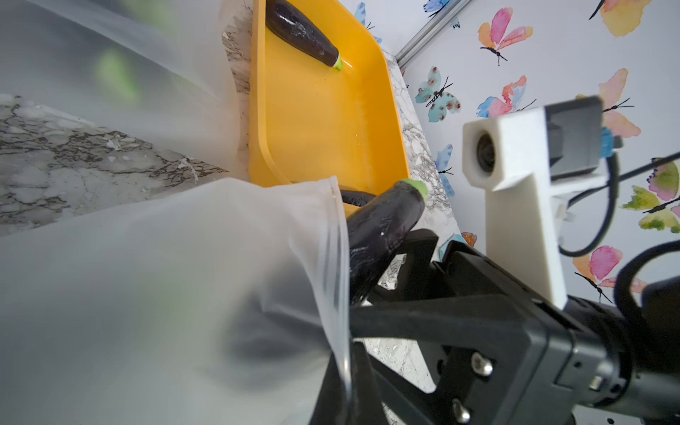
(1) Does point <474, 88> or point <532, 348> sit farther from the camera?
(1) point <532, 348> (2) point <474, 88>
Solution: 2
(2) Check whether the distance from the camera to point <437, 202> is below 50 in.
(1) No (2) Yes
Solution: 2
(3) Please report the distance between the lens and point <620, 378>.
(1) 2.3 in (2) 4.1 in (3) 13.1 in (4) 7.3 in
Solution: 2
(4) What's the depth of point <268, 64> in this frame?
(1) 13.4 in (2) 9.0 in
Solution: 1
(5) What's the camera depth reading for point <63, 68>?
(1) 15.3 in (2) 7.5 in (3) 3.7 in
Solution: 2
(6) Between point <620, 378> and point <437, 202>, what's the distance?
(1) 89.9 in (2) 55.2 in (3) 20.8 in (4) 33.9 in
Solution: 3
(7) Give the depth of point <334, 62> relative to the camera.
(1) 11.1 in (2) 17.1 in (3) 26.3 in (4) 40.5 in
Solution: 2
